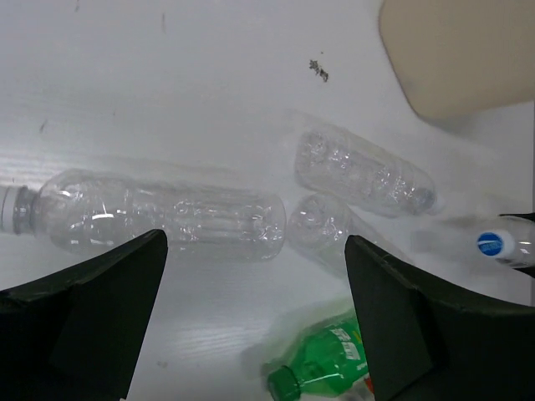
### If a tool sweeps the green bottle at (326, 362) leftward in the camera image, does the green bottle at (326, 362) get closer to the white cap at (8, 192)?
yes

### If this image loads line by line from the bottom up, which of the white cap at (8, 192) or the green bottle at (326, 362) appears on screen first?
the green bottle

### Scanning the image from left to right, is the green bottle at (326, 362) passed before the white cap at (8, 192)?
no

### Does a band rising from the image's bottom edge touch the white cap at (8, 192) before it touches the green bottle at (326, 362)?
no

